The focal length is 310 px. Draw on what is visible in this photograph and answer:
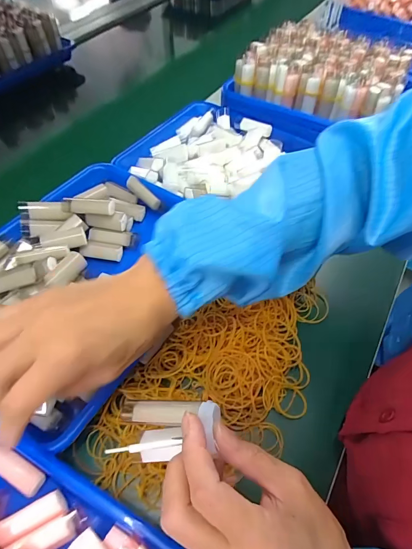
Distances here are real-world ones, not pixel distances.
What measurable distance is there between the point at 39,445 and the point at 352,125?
0.353 metres

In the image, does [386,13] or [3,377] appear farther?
[386,13]

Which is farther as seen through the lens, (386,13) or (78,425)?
(386,13)

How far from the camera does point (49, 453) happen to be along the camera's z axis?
24.2 centimetres

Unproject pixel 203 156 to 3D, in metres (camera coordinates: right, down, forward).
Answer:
(-0.004, -0.162, 0.494)

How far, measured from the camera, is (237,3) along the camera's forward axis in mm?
1264

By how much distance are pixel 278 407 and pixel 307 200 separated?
0.193m

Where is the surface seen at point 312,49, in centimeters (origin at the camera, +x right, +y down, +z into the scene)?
(17.7, -36.1, 59.4)

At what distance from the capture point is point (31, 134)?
0.759m

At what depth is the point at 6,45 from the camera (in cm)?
64.6

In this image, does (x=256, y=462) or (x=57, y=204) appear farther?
(x=57, y=204)

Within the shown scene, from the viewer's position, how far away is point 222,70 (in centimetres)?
156.6

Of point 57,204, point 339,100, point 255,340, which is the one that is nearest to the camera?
point 255,340

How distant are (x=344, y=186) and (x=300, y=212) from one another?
0.043 meters

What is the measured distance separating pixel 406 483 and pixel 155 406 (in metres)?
0.166

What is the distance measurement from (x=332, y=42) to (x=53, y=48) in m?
0.547

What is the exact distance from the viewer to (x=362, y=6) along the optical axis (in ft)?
2.970

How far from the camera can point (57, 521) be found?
21.7 cm

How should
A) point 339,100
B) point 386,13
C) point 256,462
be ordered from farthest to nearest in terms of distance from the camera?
point 386,13 > point 339,100 > point 256,462

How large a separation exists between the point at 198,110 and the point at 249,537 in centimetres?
61.7

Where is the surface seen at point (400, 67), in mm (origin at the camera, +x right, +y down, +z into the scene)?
(304, -311, 552)

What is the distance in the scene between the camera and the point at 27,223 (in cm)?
40.0

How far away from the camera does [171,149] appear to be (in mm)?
494
